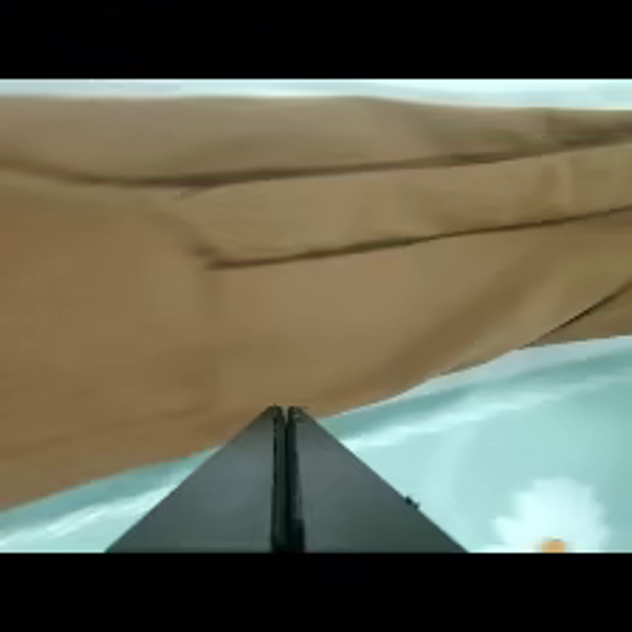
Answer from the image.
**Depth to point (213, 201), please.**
31.9 centimetres

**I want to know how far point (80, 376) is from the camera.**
29.3 centimetres

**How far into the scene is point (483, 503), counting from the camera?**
41.2 centimetres

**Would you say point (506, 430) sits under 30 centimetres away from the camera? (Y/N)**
N

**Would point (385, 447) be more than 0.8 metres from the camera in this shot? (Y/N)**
N

